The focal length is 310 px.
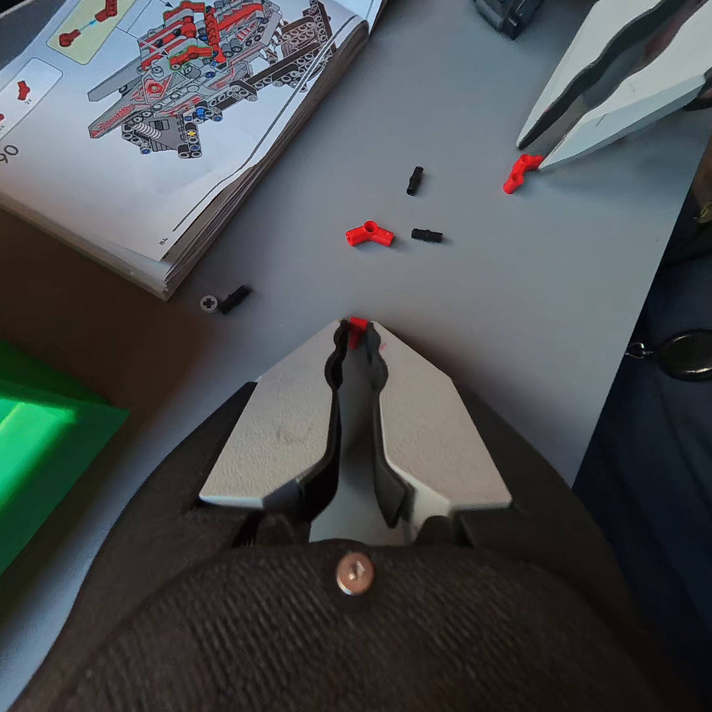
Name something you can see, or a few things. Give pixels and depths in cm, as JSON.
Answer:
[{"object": "small grey bush", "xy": [209, 303], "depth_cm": 14.6}, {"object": "open instruction booklet", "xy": [146, 100], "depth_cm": 15.2}, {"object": "grey tabletop", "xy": [490, 303], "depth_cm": 16.9}, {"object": "green bin", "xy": [32, 445], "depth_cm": 8.3}]

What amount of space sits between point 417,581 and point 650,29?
255 millimetres

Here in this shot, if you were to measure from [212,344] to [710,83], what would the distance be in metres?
0.251

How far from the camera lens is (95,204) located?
141mm

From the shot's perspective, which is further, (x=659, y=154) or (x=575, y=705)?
(x=659, y=154)

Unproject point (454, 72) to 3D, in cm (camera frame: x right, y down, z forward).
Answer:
(6.2, -17.8, 19.5)

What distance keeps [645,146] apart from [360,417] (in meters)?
0.261

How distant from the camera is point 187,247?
0.141 metres

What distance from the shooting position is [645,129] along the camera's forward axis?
20.1 centimetres

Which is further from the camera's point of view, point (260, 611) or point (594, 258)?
point (594, 258)

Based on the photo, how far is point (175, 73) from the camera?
0.155 m

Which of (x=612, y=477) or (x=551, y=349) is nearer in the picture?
(x=551, y=349)

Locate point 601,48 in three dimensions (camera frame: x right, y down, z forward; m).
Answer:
(0.120, -0.150, 0.151)

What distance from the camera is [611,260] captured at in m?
0.186

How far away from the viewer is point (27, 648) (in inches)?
4.55

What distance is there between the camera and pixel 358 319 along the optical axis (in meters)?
0.153

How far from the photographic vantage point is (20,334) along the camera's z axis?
134 mm

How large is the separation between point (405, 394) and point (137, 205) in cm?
14.7
